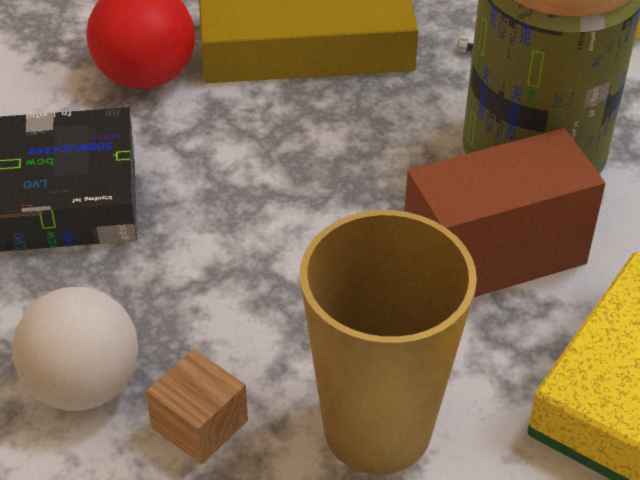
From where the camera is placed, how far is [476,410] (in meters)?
0.62

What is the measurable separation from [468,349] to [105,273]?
0.19 meters

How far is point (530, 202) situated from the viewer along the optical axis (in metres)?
0.63

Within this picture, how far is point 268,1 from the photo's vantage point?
781 millimetres

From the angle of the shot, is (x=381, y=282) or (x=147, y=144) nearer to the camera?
(x=381, y=282)

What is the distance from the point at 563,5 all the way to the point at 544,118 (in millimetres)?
68

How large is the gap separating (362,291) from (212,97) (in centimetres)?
23.0

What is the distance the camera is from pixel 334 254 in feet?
1.83

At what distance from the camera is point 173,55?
0.74 m

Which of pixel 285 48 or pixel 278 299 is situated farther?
pixel 285 48

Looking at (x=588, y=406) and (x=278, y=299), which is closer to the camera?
(x=588, y=406)

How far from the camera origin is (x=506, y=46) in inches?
25.60

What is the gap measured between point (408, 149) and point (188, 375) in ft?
0.69

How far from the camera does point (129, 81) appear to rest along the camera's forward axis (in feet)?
2.46

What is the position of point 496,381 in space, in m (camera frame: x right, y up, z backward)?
(0.084, -0.068, -0.632)

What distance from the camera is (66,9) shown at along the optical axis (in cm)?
82.6

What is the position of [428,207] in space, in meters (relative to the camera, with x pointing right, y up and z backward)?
(0.052, 0.015, -0.631)
